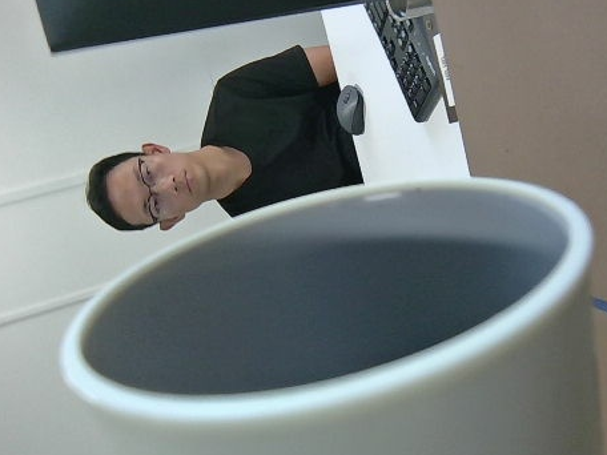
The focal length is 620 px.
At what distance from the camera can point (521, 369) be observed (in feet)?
0.257

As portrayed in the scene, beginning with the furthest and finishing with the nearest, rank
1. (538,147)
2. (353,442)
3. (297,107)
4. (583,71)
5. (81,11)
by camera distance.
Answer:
1. (297,107)
2. (81,11)
3. (538,147)
4. (583,71)
5. (353,442)

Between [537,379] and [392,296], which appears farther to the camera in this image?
[392,296]

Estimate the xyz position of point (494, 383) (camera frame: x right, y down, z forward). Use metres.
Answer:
(0.024, 0.020, 0.075)

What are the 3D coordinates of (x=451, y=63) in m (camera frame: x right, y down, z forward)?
(0.142, -0.158, 0.584)

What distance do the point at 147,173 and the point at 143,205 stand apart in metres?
0.069

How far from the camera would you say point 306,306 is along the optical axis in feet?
0.455

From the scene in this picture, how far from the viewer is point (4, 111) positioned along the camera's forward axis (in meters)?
2.267

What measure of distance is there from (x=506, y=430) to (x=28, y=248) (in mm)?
2476

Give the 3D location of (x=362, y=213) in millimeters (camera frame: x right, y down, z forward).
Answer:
(13, -3, 138)

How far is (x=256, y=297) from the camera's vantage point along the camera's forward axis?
0.136m

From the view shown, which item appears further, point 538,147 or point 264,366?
point 538,147

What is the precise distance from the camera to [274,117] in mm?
1393

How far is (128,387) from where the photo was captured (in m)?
0.095

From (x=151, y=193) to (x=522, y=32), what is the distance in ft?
3.299

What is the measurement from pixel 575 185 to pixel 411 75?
0.457 meters

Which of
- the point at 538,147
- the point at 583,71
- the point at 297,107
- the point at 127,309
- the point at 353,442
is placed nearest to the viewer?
the point at 353,442

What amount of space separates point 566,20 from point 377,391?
0.419 m

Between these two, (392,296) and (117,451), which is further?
(392,296)

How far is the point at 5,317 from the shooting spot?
2.339m

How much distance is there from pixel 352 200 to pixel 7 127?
2.406 m

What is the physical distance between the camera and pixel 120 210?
136.4 cm

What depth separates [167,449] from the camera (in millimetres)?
77
